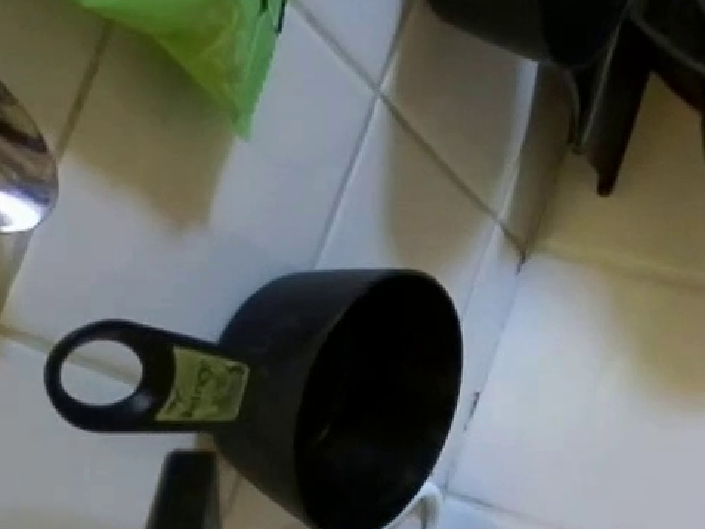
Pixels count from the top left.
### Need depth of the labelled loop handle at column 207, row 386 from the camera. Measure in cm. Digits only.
24.3

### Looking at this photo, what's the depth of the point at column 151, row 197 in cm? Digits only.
26.9

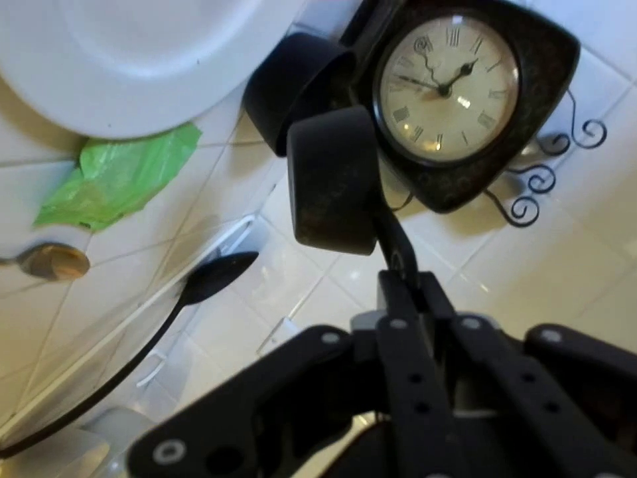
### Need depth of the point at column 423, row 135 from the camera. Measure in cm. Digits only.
45.9

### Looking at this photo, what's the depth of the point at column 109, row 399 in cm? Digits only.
67.1

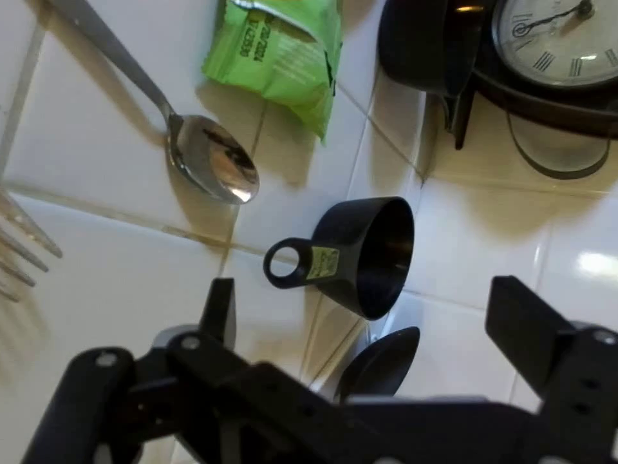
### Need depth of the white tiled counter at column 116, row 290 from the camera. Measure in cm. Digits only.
17.6

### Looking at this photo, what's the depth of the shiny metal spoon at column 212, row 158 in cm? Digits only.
19.0

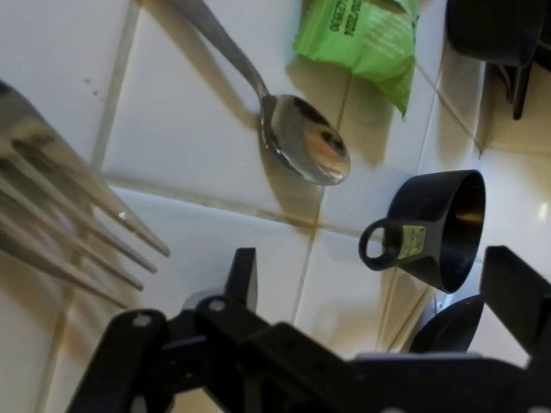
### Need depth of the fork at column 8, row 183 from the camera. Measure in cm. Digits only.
9.6

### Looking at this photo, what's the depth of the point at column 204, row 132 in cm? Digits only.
14.1

